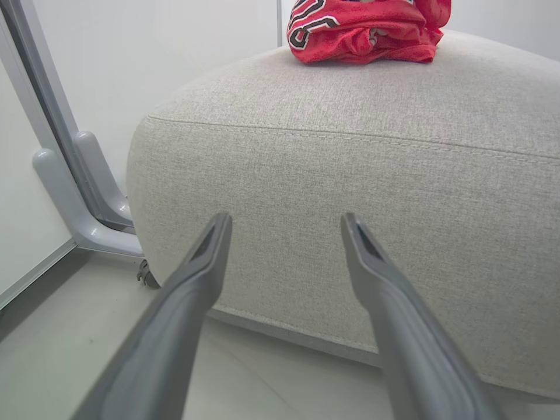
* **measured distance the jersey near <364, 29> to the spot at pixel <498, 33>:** 1091 millimeters
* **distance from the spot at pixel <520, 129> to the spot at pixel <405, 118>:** 77 millimeters
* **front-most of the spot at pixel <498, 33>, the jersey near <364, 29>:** the jersey near <364, 29>
